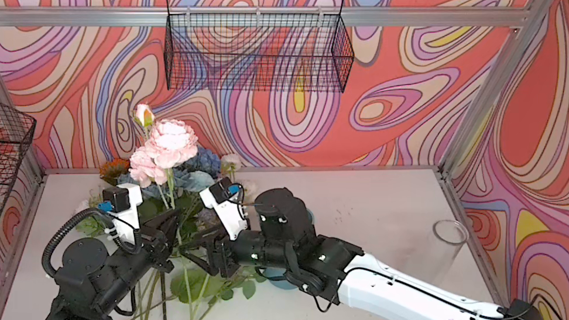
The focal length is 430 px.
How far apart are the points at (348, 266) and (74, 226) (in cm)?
35.0
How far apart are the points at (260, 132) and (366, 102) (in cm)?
28.9
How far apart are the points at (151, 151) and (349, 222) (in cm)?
68.4
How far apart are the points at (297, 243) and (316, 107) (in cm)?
65.2
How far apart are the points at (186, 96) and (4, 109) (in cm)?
43.3
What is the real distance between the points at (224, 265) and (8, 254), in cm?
71.2
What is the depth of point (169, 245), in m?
0.683
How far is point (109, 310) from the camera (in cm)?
60.6
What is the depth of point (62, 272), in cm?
53.5
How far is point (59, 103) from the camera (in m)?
1.109
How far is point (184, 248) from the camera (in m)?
0.712
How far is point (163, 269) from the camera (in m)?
0.652
